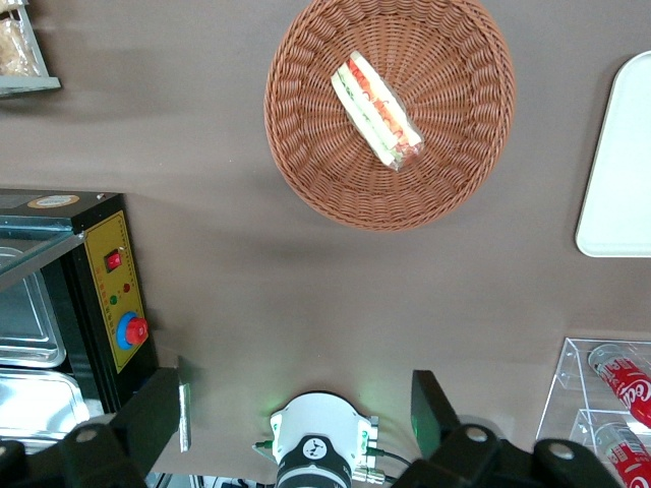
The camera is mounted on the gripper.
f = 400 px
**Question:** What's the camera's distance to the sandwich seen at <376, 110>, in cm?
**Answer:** It's roughly 42.4 cm from the lens.

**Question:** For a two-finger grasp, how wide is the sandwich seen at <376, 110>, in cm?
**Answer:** That'd be about 5.1 cm.

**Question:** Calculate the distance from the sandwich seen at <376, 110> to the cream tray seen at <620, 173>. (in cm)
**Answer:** The distance is about 35.4 cm.

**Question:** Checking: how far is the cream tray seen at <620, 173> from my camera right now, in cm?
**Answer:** 52.1 cm, roughly.

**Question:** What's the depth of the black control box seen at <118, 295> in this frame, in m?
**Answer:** The depth is 0.579 m.

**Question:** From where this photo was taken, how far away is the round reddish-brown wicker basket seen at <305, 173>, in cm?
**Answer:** Maybe 52.0 cm.

